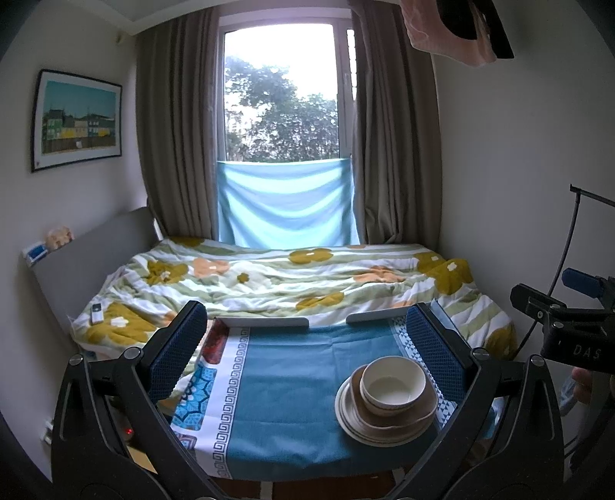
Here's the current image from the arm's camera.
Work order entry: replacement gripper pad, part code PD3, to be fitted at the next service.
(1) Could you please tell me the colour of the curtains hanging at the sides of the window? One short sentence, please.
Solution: The curtains are greyish brown.
(2) i need the depth for the spot located at (427, 414)
Reply in plain English.
Solution: Its depth is about 0.28m.
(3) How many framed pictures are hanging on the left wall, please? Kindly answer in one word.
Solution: One
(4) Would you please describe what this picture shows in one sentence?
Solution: A bedroom is seen from behind two dark gripper arms, with stacked dishes on a cloth-covered table in front of a bed and a curtained window.
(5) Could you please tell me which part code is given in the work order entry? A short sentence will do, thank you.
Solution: The part code given is PD3.
(6) distance from camera to the blue-clothed table located at (292, 389)? Reply in plain English.
Solution: Roughly 0.43m.
(7) Of the flowered quilt located at (292, 277) and the spot at (327, 170), which one is farther from the camera? Reply in plain English.
Solution: The spot at (327, 170) is deeper.
